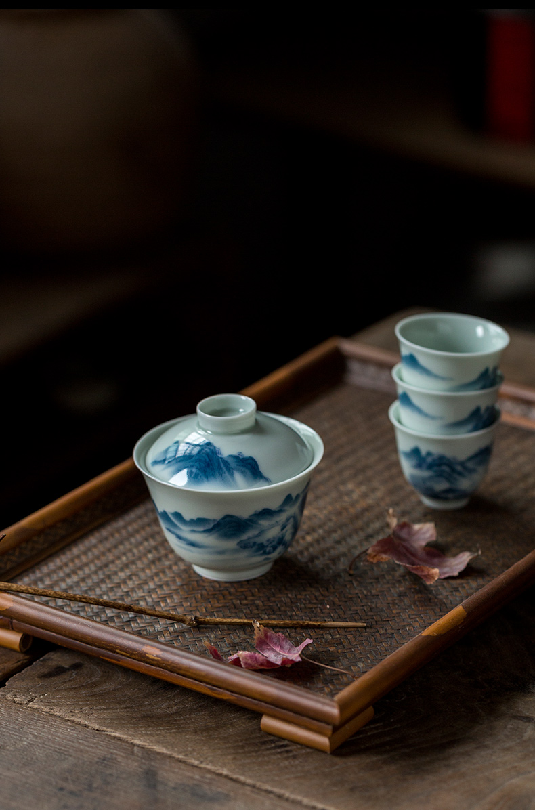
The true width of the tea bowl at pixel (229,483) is 9.5 centimetres.
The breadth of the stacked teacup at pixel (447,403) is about 6.0 centimetres.
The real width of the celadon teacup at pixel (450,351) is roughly 5.8 centimetres.
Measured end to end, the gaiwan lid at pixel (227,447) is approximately 8.1 centimetres.
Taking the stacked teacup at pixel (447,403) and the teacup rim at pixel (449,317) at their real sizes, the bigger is the stacked teacup.
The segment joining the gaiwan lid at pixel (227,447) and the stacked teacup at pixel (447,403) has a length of 14.6 centimetres.
